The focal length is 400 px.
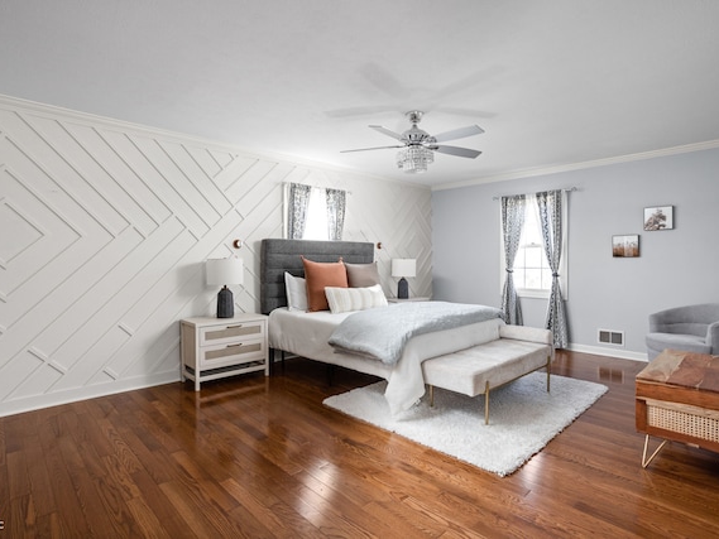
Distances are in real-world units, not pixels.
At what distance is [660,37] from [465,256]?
4453 mm

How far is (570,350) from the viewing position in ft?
18.2

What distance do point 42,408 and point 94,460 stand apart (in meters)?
1.29

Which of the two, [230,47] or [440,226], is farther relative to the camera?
[440,226]

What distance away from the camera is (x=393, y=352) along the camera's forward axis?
3.16 meters

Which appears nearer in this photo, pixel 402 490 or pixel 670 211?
pixel 402 490

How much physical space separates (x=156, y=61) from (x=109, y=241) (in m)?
1.83

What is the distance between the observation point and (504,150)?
4.79m

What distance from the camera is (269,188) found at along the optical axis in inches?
191

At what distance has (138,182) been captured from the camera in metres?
3.83

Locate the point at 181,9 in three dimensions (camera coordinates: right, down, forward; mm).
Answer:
(-910, -1326, 2037)

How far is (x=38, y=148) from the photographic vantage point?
3281 mm

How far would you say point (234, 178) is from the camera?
452cm

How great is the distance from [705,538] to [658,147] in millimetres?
4267

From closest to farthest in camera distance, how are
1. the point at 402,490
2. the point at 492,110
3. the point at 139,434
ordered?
the point at 402,490, the point at 139,434, the point at 492,110

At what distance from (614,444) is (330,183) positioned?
4.20 metres

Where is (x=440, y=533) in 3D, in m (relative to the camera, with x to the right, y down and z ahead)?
(0.37, 1.21, 1.87)

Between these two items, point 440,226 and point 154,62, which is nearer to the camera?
point 154,62

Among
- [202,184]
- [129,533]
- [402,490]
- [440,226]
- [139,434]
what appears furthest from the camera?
[440,226]

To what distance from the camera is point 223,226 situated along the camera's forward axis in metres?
4.44

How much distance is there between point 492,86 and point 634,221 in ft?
10.7

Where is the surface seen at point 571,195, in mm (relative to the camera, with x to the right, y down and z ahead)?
(2862, -1008, 5533)

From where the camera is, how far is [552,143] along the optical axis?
14.7 feet
